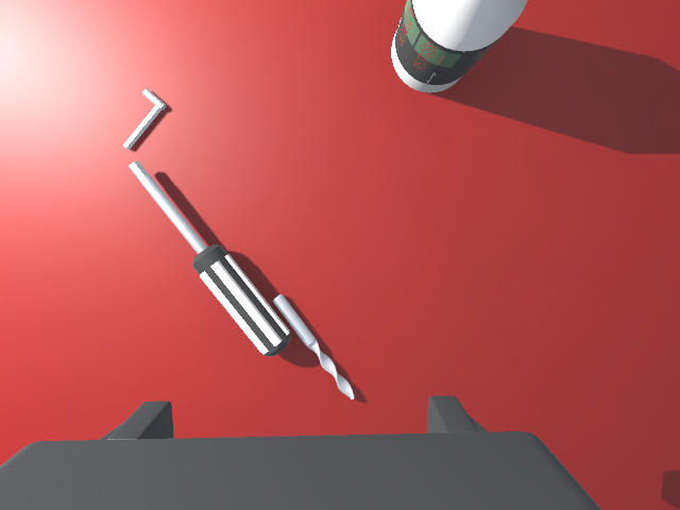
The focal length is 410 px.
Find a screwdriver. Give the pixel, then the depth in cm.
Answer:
(225, 278), 23.1 cm

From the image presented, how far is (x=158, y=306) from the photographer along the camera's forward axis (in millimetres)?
254

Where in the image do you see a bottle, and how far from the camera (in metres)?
(447,38), 0.171 metres

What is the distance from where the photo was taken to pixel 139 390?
0.260m

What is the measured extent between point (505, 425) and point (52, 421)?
0.293 metres

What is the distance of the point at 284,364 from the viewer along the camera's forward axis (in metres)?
0.260

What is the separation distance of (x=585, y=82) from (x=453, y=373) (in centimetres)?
19.6

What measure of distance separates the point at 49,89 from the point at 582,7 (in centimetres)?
31.7

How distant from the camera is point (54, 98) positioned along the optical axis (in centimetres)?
23.9

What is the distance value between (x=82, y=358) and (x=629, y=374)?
352 millimetres

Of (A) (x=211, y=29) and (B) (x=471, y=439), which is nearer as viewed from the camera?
(B) (x=471, y=439)

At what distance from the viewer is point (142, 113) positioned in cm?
24.1

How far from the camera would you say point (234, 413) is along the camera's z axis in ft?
0.861

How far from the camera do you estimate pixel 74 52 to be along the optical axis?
0.776 feet

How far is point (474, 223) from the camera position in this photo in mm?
252

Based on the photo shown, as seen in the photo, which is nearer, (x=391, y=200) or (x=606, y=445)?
(x=391, y=200)

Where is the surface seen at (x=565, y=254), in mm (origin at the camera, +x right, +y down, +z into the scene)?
(142, 0, 255)

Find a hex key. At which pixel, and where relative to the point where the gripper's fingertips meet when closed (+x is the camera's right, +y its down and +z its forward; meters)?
[148,119], offset (-0.097, -0.142, 0.082)

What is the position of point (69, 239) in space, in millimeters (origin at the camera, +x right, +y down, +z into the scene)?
(-165, -9, 248)

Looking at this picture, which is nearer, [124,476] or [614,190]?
[124,476]
